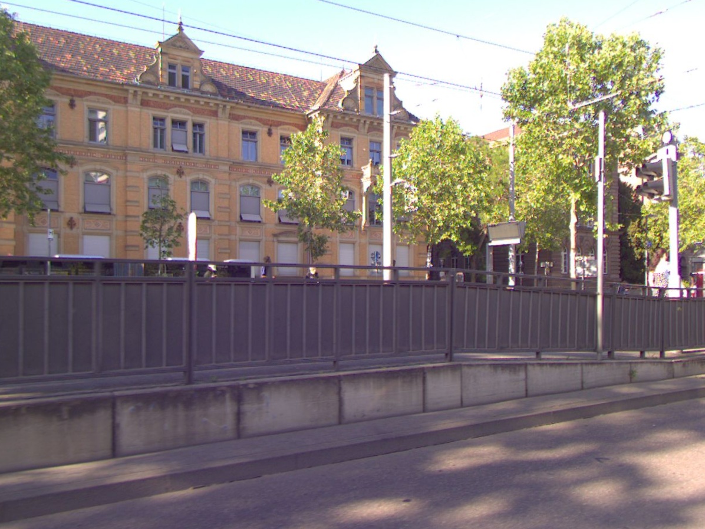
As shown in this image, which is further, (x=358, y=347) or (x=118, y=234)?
(x=118, y=234)

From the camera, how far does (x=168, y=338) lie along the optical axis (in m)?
4.52

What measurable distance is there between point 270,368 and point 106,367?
1.47m

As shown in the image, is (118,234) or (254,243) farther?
(254,243)

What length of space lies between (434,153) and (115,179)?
2100 centimetres

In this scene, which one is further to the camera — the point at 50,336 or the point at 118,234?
the point at 118,234

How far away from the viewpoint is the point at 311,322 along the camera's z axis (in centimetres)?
535

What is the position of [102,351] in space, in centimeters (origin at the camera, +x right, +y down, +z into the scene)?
(-187, 62, 421)

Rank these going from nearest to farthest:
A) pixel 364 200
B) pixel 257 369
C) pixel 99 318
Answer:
pixel 99 318, pixel 257 369, pixel 364 200

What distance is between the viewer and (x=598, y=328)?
7736 millimetres

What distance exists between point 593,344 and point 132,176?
36.2 metres

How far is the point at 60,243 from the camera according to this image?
35817 millimetres

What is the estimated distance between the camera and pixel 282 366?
5316mm

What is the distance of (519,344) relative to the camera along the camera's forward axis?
6900 mm

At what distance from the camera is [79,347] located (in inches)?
163

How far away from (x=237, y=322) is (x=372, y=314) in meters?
1.42

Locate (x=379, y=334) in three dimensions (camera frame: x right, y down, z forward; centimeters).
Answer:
(26, 66, 570)

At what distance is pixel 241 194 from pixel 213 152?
3.67 metres

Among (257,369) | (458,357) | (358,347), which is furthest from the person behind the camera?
(458,357)

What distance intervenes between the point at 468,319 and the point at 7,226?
33.7 meters

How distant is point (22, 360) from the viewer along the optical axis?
3.92m

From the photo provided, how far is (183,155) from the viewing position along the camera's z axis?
4022cm

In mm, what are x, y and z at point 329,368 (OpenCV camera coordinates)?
(-220, 916, 5318)
